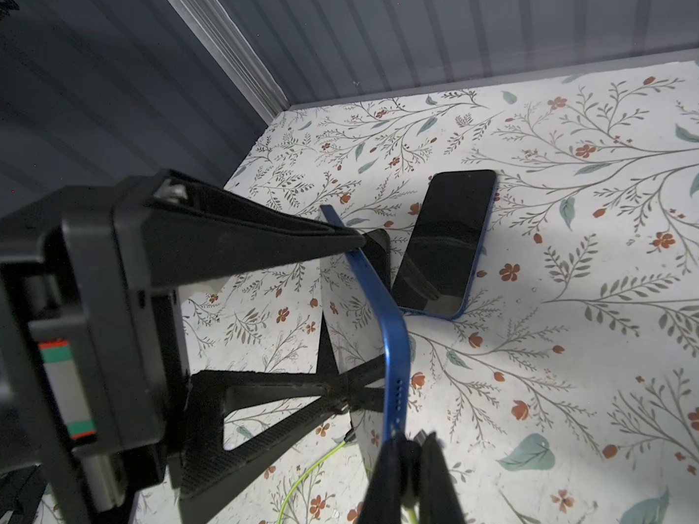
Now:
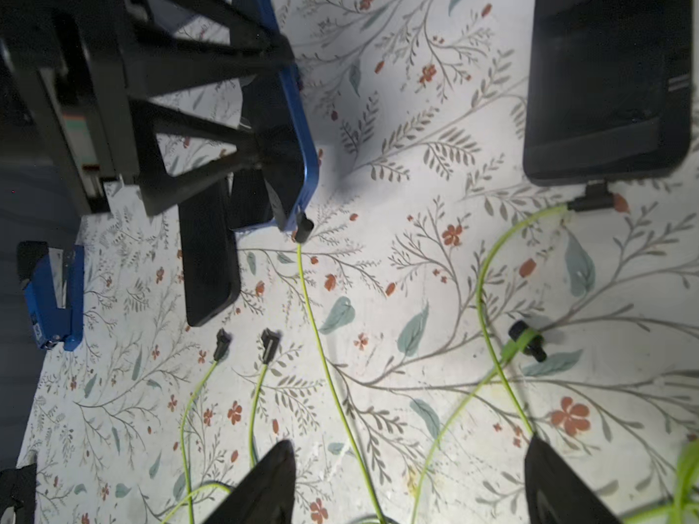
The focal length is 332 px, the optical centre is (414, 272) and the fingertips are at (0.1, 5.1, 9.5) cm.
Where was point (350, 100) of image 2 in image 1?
[559, 230]
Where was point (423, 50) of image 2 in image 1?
[657, 216]
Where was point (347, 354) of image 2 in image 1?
[540, 509]
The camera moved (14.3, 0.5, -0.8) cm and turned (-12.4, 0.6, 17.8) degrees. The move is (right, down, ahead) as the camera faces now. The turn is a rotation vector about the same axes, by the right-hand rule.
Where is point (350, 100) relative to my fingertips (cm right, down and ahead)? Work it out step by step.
In image 1: (559, 230)
Lens distortion: small
Corrected for the turn = (559, 230) rotated by (12.4, -0.6, -17.8) degrees = (532, 109)
Parallax in x = 532 − 350 = 182 px
Pixels from centre = 532 − 414 = 118 px
Depth = (focal length × move right − pixels from centre × move ahead) ÷ parallax = (332 × 14.3 − 118 × (-0.8)) ÷ 182 = (4747.6 − (-94.4)) ÷ 182 = 4842 ÷ 182 = 26.6 cm
Right of the camera ≈ -5.2 cm
Down from the camera ≈ -12.9 cm
Offset = (right, down, depth) − fingertips = (-5.2, -12.9, 26.6) − (0.1, 5.1, 9.5) = (-5.3, -18.0, 17.1) cm
Between the fingers? no
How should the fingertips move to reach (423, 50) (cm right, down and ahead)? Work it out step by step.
In image 1: (657, 216)
Lens distortion: small
Corrected for the turn = (657, 216) rotated by (12.4, -0.6, -17.8) degrees = (630, 60)
Parallax in x = 630 − 423 = 207 px
Pixels from centre = 630 − 414 = 216 px
Depth = (focal length × move right − pixels from centre × move ahead) ÷ parallax = (332 × 14.3 − 216 × (-0.8)) ÷ 207 = (4747.6 − (-172.8)) ÷ 207 = 4920.4 ÷ 207 = 23.8 cm
Right of the camera ≈ 0.7 cm
Down from the camera ≈ -14.9 cm
Offset = (right, down, depth) − fingertips = (0.7, -14.9, 23.8) − (0.1, 5.1, 9.5) = (0.6, -20.0, 14.3) cm
Between the fingers? no
